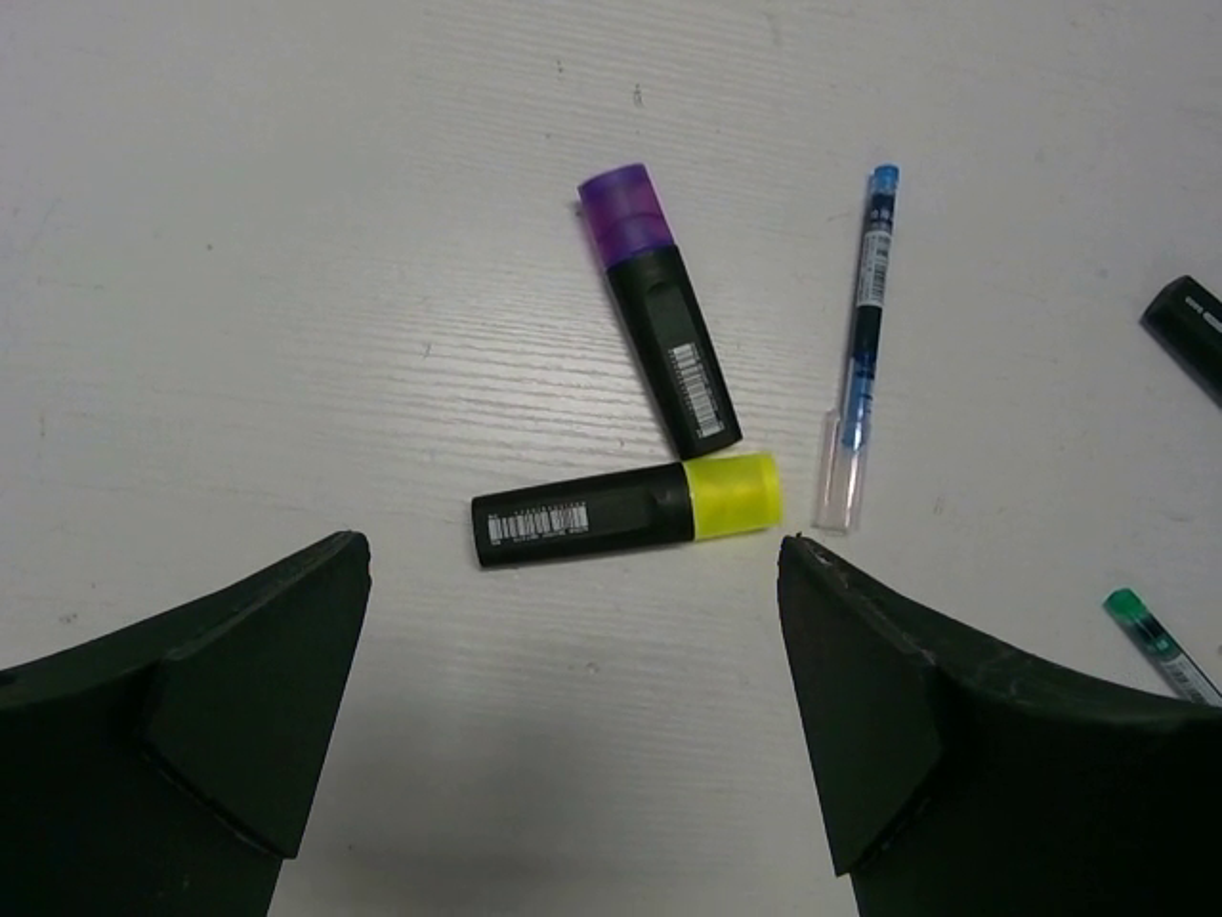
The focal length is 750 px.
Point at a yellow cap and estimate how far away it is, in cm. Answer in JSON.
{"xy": [736, 491], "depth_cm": 25.3}
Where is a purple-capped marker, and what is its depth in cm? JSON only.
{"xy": [646, 276], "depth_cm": 25.7}
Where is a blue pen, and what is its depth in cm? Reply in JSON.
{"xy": [846, 430], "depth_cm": 27.2}
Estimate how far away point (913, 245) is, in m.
0.289
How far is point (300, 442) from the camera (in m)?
0.252
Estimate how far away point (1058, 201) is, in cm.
30.0
